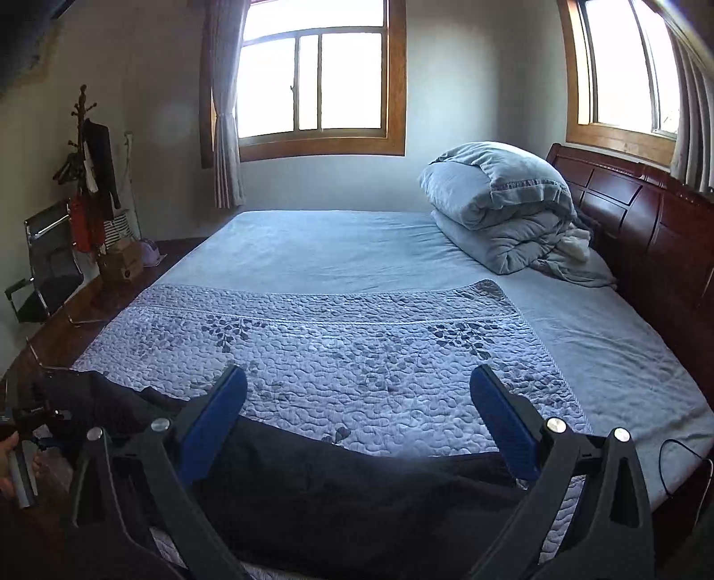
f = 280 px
the plain blue sheet at [330, 250] camera depth ... 1.1 m
the purple quilted cover at [357, 348] camera depth ... 0.6 m
the pants at [339, 486] camera depth ... 0.3 m
the cardboard box at [123, 263] camera depth ... 1.7 m
